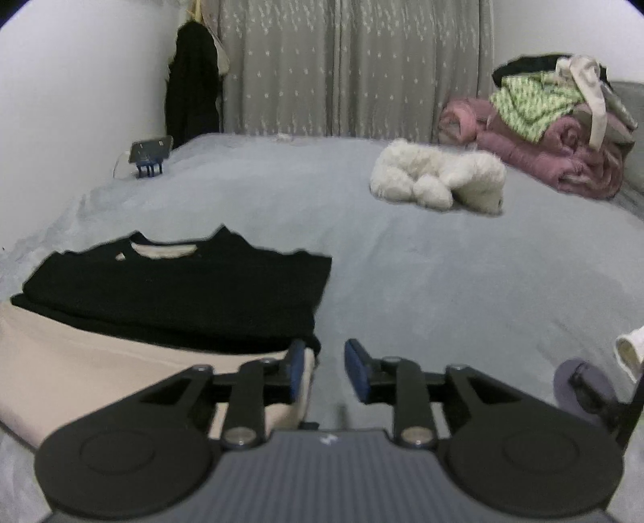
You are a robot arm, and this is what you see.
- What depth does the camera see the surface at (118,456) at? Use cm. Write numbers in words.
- Four centimetres.
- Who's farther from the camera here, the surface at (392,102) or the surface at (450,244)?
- The surface at (392,102).
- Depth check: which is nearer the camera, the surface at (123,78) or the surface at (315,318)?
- The surface at (315,318).
